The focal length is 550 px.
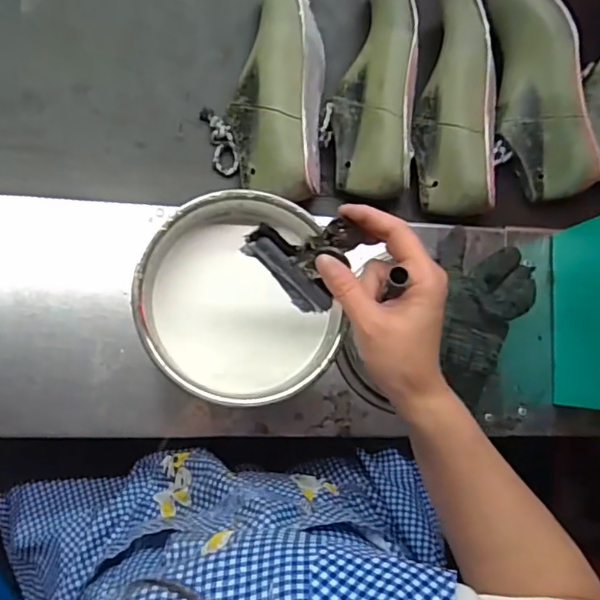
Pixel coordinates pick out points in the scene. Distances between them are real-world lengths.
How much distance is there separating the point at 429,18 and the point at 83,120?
1.266 feet

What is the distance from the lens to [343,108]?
0.589 meters

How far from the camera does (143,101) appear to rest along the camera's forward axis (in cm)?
60.1

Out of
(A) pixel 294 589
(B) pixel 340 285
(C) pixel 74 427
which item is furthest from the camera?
(C) pixel 74 427

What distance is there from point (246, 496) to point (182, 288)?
18.5 centimetres

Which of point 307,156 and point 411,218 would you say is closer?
point 307,156

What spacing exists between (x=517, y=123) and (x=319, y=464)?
43.1cm

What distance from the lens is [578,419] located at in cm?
60.9

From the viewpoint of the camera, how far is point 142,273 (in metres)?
0.438

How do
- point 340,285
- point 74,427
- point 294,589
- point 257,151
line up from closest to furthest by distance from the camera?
1. point 294,589
2. point 340,285
3. point 74,427
4. point 257,151

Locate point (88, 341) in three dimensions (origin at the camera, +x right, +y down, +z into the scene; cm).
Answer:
(-20.0, 4.2, 51.7)

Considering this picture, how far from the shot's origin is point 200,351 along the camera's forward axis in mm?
477

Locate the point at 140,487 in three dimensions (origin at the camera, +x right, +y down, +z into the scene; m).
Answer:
(-0.161, 0.190, 0.535)

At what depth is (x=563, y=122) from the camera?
59.3 centimetres

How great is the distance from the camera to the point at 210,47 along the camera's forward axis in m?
0.610

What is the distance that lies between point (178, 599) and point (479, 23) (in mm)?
582

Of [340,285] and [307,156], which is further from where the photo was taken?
[307,156]

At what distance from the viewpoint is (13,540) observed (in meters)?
0.577

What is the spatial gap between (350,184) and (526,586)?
0.402 meters

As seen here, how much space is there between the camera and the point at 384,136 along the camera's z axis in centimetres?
56.6

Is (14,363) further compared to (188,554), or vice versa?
(14,363)

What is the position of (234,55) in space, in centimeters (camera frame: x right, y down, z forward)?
(-6.9, -25.7, 61.4)

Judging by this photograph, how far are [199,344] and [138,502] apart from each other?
179 mm
